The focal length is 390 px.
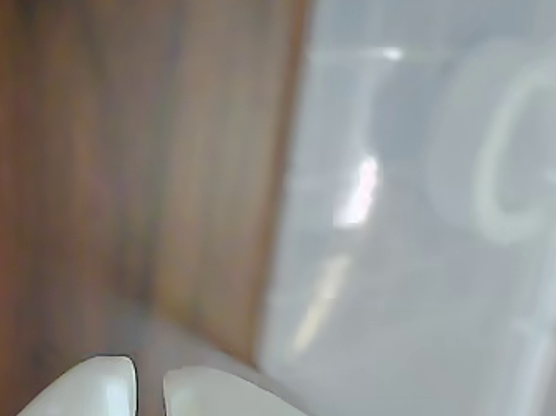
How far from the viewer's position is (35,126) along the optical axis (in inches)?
5.05

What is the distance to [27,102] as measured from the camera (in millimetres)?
125

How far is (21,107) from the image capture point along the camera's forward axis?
12.4cm

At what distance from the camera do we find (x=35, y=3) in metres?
0.118

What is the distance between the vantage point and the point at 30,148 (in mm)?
129
